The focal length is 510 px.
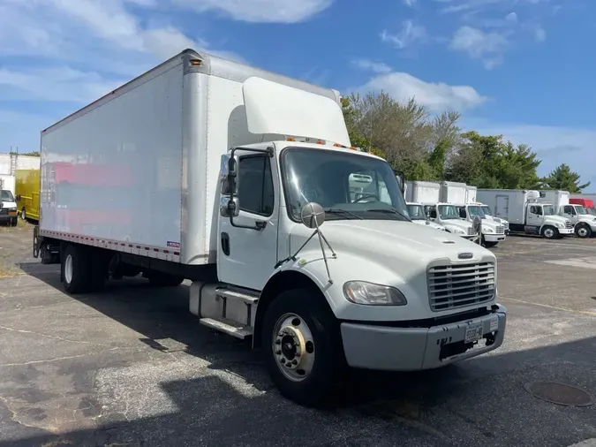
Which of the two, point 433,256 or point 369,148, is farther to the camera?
point 369,148

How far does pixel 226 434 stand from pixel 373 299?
5.24 feet

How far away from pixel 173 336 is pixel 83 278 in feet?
12.4

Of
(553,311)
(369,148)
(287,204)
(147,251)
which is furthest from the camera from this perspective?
(369,148)

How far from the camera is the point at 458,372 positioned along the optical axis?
223 inches

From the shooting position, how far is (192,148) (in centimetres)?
593

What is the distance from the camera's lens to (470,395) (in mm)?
5020

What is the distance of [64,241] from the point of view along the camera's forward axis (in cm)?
1055

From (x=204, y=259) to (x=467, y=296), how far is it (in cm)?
302

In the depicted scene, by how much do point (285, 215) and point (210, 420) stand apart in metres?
2.03

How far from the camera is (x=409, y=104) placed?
40781 mm

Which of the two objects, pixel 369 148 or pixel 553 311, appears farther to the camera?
pixel 369 148

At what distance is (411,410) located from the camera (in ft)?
15.2

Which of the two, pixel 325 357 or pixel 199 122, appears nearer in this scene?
pixel 325 357

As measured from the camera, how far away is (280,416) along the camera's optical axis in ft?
14.4

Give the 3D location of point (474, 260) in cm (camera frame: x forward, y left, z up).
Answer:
(470, -163, -34)

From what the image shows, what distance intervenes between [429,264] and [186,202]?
303 centimetres

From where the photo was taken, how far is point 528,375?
18.6 feet

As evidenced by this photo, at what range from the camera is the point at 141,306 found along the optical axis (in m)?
9.15

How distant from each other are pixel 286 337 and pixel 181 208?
7.40 feet

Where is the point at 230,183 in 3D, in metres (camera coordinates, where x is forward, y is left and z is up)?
(5.34, 0.70, 0.42)

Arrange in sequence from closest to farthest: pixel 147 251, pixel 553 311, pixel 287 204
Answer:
pixel 287 204
pixel 147 251
pixel 553 311

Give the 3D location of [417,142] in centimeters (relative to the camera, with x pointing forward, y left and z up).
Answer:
(4191, -981, 665)
